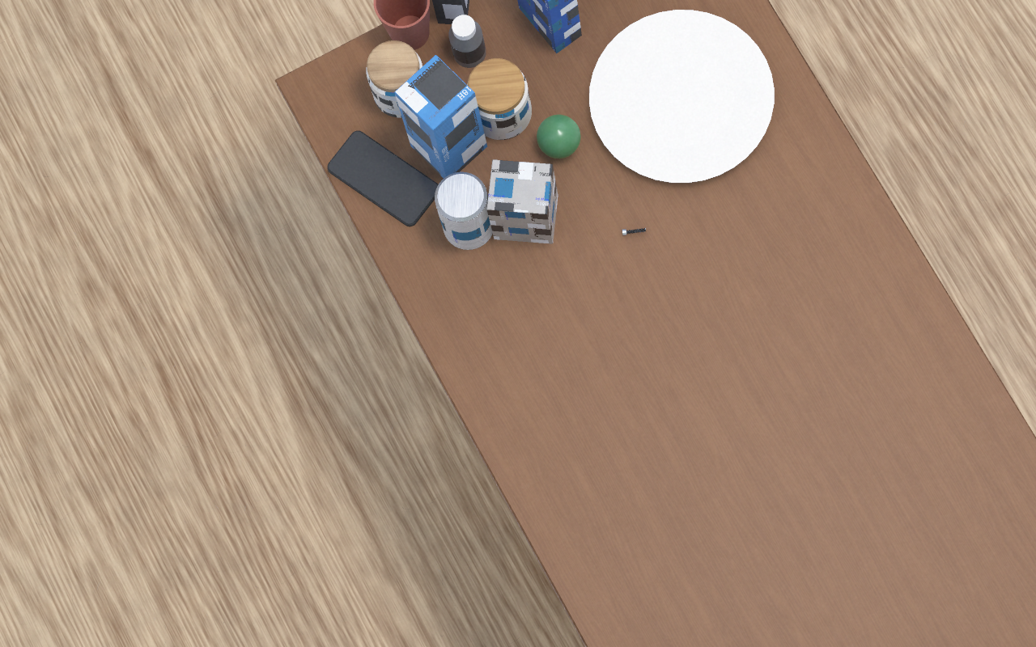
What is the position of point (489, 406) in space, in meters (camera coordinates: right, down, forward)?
(-0.036, 0.105, 3.868)

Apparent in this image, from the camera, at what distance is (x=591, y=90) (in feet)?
13.001

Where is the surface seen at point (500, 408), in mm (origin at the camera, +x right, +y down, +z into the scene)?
(-22, 108, 3866)

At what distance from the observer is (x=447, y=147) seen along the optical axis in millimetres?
3854

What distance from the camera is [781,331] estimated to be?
3.869 m

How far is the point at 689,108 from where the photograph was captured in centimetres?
395.9

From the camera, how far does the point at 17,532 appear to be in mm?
4502

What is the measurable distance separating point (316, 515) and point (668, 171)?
0.877 metres

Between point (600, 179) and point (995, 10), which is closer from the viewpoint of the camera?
point (600, 179)

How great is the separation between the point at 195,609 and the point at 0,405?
1.429 ft

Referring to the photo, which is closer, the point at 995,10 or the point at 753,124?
the point at 753,124

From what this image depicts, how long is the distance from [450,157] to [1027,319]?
104.4 cm

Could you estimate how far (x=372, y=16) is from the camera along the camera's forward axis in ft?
15.409

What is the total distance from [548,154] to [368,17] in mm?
855

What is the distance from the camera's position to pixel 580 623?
378.0cm

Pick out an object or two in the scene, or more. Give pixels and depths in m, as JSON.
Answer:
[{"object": "plate", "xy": [681, 96], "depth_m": 3.964}, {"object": "box", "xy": [441, 117], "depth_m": 3.772}]

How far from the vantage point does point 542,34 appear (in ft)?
13.106

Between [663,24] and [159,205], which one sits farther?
[159,205]
